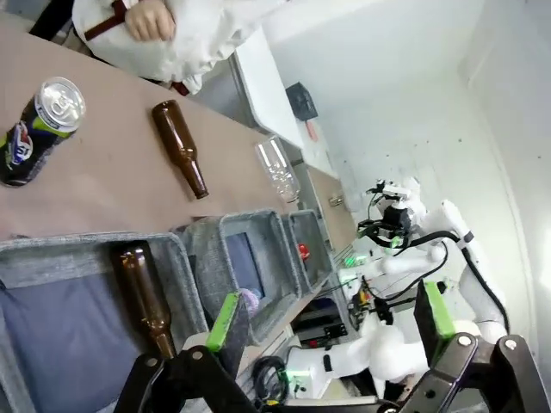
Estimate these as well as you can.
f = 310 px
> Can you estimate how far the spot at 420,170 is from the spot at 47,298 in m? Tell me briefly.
It comes to 3.37 meters.
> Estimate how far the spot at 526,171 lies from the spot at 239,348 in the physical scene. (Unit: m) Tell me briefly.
About 3.17 meters apart.
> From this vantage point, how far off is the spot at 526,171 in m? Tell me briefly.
Around 2.21 meters.
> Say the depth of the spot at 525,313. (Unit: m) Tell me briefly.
Looks like 2.53 meters.
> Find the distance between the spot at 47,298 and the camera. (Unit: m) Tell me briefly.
0.26 meters, roughly.
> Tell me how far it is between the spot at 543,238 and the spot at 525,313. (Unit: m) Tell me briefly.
Looks like 0.98 meters.
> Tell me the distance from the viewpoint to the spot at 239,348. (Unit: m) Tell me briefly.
Roughly 0.12 meters from the viewpoint.
